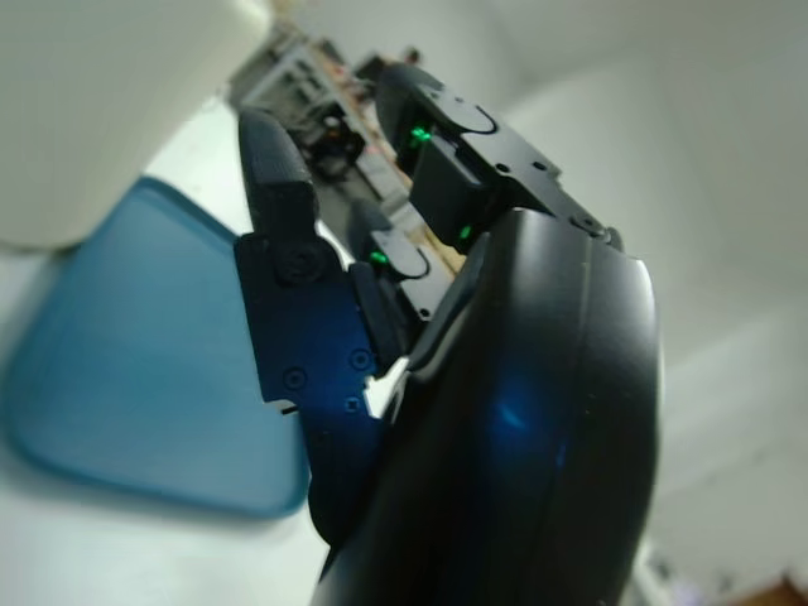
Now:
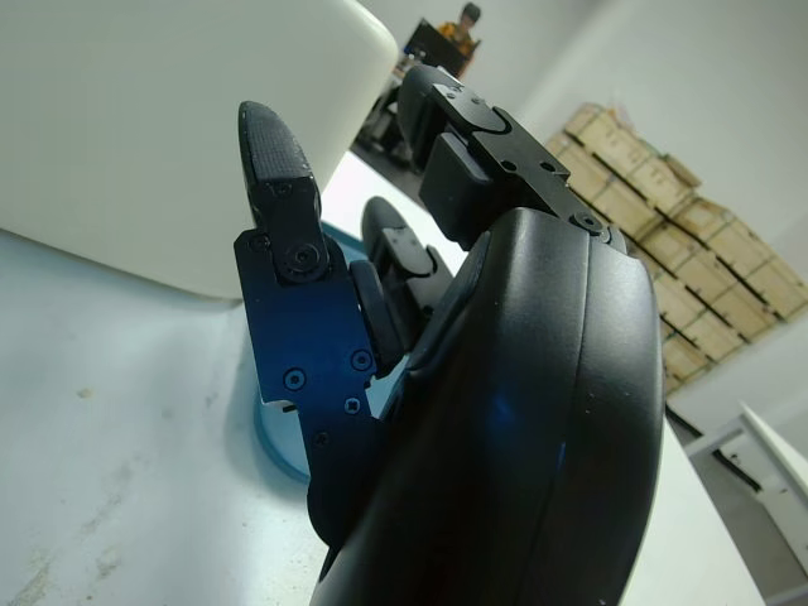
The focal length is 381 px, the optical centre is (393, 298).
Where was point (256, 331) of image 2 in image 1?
on the gripper
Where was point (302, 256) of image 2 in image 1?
on the gripper
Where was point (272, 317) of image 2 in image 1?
on the gripper
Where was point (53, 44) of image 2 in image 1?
out of view
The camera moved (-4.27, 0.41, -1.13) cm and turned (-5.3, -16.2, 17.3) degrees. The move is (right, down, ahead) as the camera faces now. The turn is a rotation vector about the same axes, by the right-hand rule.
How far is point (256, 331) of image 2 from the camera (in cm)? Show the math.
In image 1: it moves with the camera, so can't triangulate
Estimated depth ≈ 7.4 cm
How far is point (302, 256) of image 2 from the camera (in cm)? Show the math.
In image 1: it moves with the camera, so can't triangulate
Estimated depth ≈ 7.7 cm
